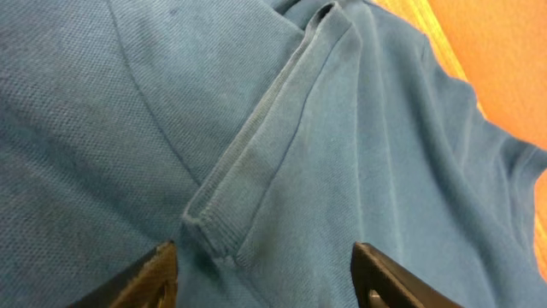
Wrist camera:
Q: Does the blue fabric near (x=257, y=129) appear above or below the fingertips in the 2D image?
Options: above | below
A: above
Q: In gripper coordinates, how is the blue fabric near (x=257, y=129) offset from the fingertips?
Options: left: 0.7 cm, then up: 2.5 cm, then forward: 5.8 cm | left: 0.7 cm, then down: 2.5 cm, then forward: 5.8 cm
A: left: 0.7 cm, then up: 2.5 cm, then forward: 5.8 cm
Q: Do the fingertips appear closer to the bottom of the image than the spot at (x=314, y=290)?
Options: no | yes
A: no
